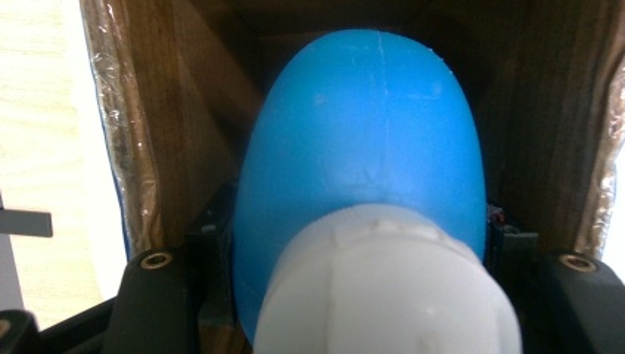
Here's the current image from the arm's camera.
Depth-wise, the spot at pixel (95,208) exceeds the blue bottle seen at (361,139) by 177 millimetres.
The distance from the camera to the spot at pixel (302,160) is 73 millimetres.
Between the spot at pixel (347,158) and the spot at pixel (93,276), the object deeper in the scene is the spot at pixel (93,276).
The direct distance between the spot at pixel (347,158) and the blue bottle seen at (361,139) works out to 5 millimetres.
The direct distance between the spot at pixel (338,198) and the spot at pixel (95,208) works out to 251 millimetres.
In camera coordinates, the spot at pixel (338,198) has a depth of 71 millimetres.
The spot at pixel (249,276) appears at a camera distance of 79 millimetres.
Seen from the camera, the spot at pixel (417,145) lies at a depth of 74 millimetres.
